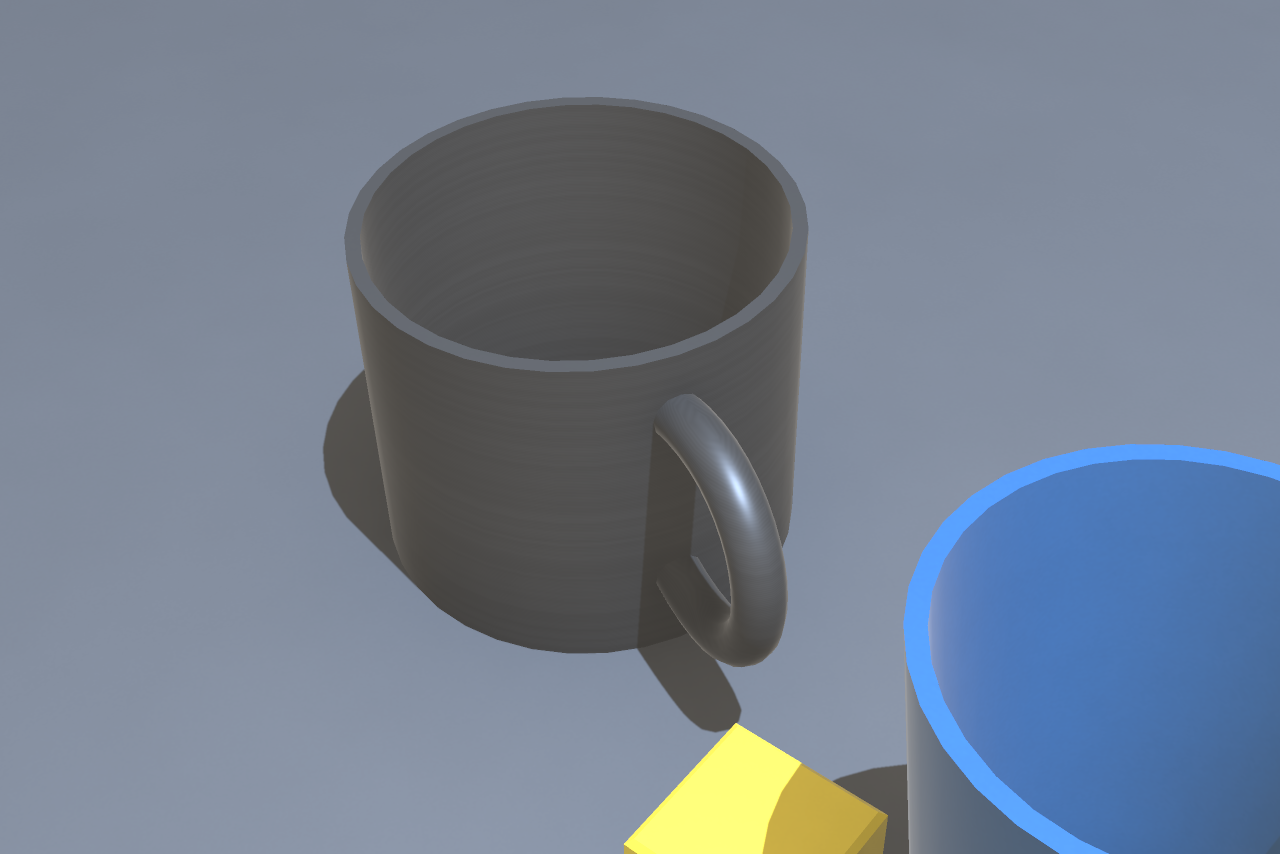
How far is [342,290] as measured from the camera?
43.9 cm

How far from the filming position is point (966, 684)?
0.800 ft

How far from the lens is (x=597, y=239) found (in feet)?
1.261

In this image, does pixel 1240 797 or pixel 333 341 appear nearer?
pixel 1240 797

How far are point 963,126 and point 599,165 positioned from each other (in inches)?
6.23

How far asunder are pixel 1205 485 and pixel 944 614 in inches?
1.63

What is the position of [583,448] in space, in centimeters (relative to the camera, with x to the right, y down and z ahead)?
(-1.0, 0.4, 31.0)

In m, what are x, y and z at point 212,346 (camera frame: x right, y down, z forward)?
(-0.105, -0.020, 0.423)

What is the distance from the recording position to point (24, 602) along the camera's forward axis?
36.2 centimetres

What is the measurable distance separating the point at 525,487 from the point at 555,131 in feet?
0.287

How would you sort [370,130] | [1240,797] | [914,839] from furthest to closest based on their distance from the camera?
[370,130]
[1240,797]
[914,839]

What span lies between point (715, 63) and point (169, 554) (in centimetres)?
23.6

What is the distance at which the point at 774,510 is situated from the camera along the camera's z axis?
0.354m

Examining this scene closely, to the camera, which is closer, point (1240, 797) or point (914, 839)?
point (914, 839)

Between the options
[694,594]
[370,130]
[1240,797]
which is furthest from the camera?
[370,130]

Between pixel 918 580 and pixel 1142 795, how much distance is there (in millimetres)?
79

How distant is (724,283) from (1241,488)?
0.531 feet

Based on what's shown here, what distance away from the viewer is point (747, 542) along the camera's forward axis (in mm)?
291

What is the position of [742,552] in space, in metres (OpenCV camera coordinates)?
(0.017, 0.021, 0.292)

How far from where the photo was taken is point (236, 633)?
355 mm

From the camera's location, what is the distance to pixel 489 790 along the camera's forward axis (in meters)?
0.325

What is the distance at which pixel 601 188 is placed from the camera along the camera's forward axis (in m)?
0.375

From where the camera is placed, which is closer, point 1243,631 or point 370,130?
point 1243,631
